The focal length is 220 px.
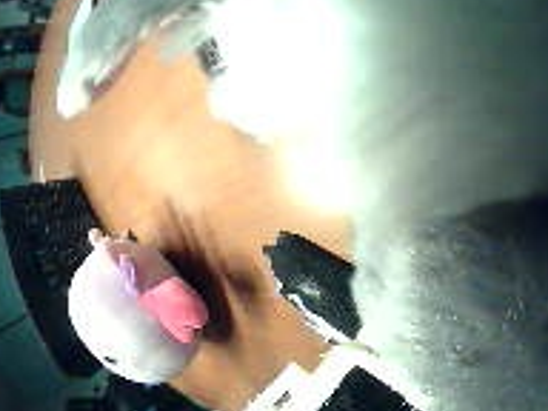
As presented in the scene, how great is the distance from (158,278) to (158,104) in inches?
4.65

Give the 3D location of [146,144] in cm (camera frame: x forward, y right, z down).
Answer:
(14.9, -9.7, -4.9)

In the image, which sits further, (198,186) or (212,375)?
(212,375)

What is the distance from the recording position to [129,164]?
0.553ft

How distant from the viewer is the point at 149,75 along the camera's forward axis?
13.1cm

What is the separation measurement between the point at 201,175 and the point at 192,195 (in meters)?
0.017

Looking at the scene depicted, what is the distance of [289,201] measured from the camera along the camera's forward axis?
4.10 inches

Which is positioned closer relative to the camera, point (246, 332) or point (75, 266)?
point (246, 332)

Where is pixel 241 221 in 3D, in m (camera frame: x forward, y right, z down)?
(0.122, -0.019, 0.009)

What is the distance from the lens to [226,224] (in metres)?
0.127

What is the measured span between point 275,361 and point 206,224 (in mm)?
118

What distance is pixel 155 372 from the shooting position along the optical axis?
0.339ft

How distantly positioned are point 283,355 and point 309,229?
0.341ft

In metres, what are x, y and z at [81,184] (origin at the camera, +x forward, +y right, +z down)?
(0.259, -0.295, -0.039)

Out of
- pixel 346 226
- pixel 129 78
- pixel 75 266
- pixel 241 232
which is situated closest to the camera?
pixel 346 226

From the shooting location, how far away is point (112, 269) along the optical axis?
0.102m

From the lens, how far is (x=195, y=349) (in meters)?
0.128

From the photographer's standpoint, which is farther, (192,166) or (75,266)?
(75,266)

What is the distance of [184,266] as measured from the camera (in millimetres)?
163

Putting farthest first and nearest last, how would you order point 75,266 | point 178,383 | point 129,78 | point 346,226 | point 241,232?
point 178,383
point 75,266
point 129,78
point 241,232
point 346,226

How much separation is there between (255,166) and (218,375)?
24.0 cm

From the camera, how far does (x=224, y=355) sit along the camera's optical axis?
176 mm

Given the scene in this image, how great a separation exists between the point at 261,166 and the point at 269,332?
112mm
